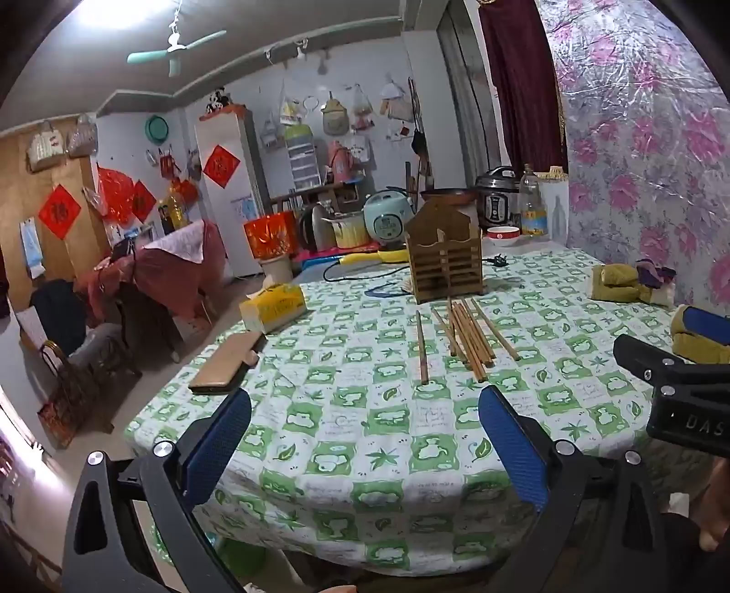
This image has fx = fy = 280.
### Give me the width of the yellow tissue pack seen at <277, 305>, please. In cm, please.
About 8.3 cm

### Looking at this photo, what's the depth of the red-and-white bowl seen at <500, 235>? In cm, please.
About 86.6 cm

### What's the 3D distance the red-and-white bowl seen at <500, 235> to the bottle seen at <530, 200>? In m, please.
About 0.209 m

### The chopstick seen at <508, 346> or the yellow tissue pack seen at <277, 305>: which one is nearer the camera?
The chopstick

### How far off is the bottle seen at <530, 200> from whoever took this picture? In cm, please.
About 85.5 cm

